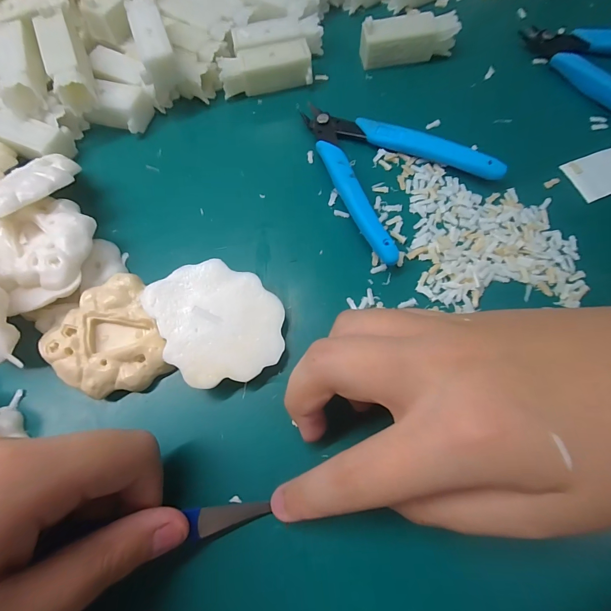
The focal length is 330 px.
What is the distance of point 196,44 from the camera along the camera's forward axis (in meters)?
0.228

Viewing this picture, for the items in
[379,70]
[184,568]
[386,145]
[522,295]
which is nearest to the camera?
[184,568]

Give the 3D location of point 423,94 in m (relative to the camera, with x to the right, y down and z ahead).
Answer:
(0.079, -0.142, 0.228)

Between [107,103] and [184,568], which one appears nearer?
[184,568]

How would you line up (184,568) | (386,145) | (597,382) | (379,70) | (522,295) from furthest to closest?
(379,70) → (386,145) → (522,295) → (184,568) → (597,382)

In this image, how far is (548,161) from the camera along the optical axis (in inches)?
8.08

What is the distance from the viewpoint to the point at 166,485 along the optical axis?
149 mm

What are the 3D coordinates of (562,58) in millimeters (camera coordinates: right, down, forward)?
(168, -161, 223)

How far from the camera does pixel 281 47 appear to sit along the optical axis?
0.221 metres

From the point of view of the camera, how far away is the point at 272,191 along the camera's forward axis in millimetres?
206

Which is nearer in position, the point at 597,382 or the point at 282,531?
the point at 597,382

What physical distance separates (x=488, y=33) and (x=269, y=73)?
6.34 inches

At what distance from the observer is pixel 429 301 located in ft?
0.574

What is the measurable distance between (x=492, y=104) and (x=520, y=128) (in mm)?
26

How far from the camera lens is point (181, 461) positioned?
0.155 metres

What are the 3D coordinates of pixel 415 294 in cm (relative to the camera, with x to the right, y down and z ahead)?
(5.8, -0.6, 17.7)

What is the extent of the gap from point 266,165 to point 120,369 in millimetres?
146

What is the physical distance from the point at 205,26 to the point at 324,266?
0.639 feet

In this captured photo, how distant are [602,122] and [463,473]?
9.48 inches

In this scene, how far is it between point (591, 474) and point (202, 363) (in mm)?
143

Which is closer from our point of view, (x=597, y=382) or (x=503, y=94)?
(x=597, y=382)

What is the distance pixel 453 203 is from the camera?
194 millimetres

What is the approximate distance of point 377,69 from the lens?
23.7cm
